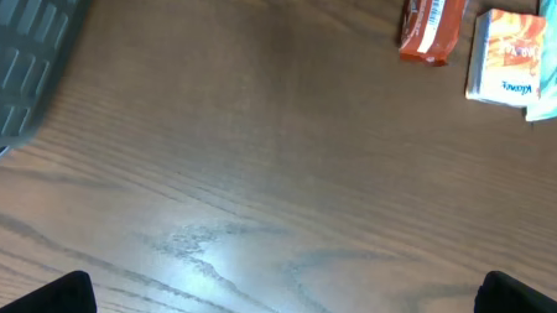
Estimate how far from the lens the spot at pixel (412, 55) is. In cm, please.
around 33.4cm

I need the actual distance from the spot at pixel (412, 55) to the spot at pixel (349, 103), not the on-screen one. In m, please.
around 0.066m

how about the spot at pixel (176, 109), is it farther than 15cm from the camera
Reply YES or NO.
YES

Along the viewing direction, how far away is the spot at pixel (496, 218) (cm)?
around 36.0cm

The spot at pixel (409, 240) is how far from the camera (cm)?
around 35.5cm

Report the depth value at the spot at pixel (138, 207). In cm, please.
around 33.8cm

